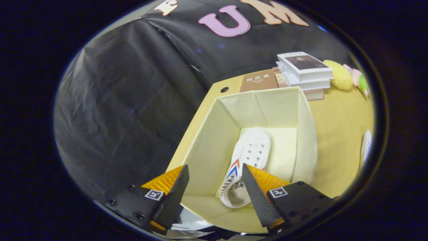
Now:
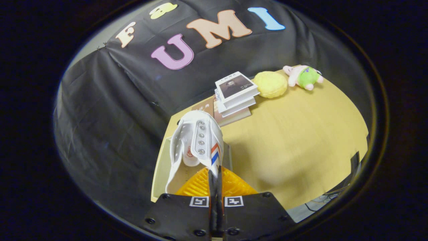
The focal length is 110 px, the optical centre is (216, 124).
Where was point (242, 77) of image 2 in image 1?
[311, 57]
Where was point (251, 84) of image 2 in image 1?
[325, 66]
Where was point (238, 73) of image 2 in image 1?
[303, 53]
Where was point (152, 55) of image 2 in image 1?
[200, 21]
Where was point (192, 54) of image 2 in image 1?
[248, 25]
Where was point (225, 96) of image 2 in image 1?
[298, 68]
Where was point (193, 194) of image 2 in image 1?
on the gripper
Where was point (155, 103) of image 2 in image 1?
[199, 69]
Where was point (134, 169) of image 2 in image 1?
[156, 138]
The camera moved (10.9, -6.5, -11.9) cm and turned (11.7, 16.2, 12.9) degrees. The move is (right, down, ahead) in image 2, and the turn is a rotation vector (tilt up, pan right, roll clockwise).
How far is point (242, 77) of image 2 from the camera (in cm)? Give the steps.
Match in image 1: (311, 57)
Lens distortion: too large to triangulate
Depth ≈ 53.1 cm
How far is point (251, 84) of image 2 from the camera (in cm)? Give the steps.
Match in image 1: (325, 66)
Lens distortion: too large to triangulate
Depth ≈ 44.3 cm
